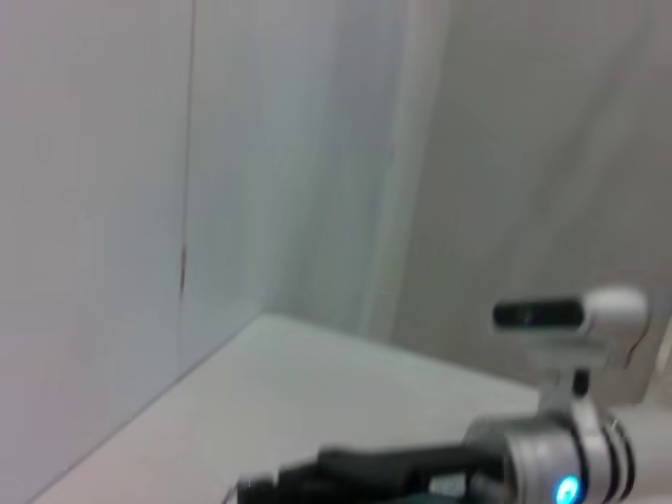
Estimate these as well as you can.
- how far apart point (504, 82) and the white wall at (293, 158)
I need it in inches. No need to be exact.
- 27 inches
- For the log: distance between point (406, 383) and point (454, 441), in inches? No need to be exact.
- 4 inches
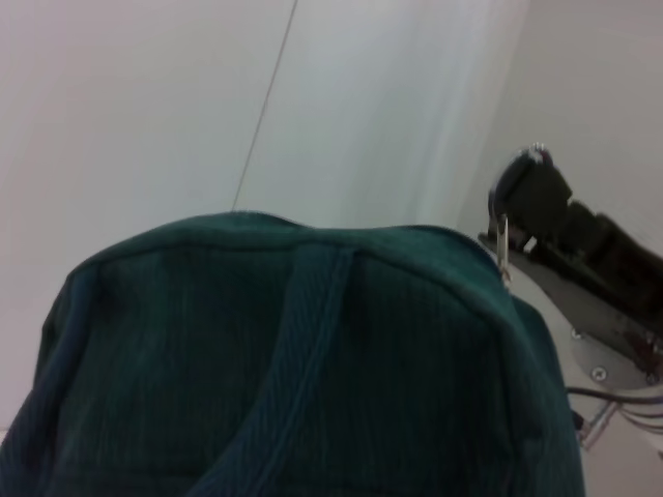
- how far apart point (550, 92) and point (569, 158)
I need it in inches. No need to be exact.
- 6 inches
- For the log: distance between point (481, 146) and point (429, 217), in inches? No need to be exact.
- 11 inches
